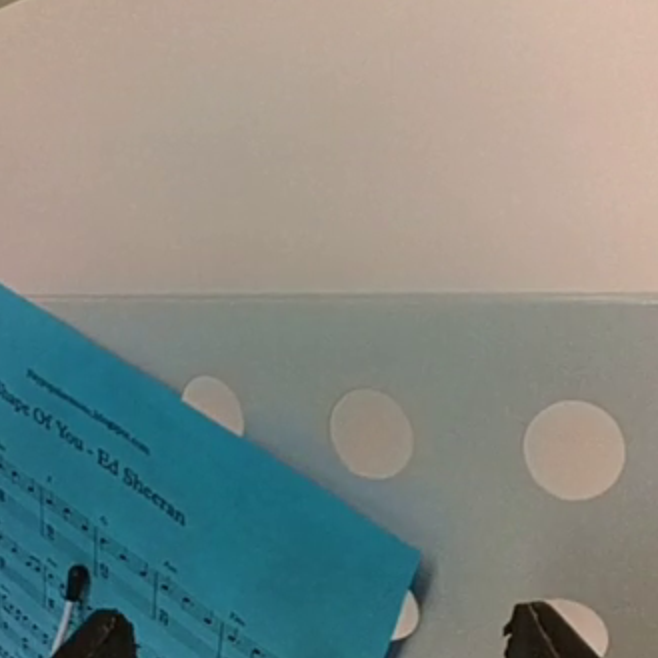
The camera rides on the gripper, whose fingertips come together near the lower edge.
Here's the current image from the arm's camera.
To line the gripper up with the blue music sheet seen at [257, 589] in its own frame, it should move 1.6 cm to the left and 5.0 cm down.
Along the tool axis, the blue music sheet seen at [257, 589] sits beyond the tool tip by 5.2 cm.
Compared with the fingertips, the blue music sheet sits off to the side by 1.6 cm to the left.
